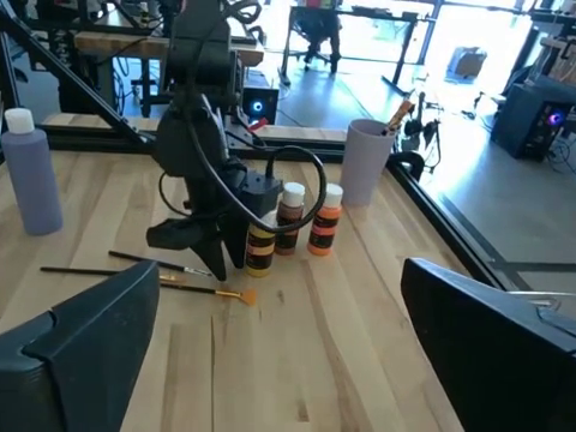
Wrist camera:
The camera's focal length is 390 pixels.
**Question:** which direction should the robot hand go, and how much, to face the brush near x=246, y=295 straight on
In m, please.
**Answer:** Left by 0.019 meters, then down by 0.201 meters.

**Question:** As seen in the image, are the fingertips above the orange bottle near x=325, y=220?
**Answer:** No.

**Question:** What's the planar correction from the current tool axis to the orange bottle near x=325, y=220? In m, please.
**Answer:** Right by 0.084 meters, then down by 0.135 meters.

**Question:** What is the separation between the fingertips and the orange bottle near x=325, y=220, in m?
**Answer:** Around 0.413 meters.

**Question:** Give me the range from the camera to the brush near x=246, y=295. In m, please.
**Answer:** Around 0.465 meters.

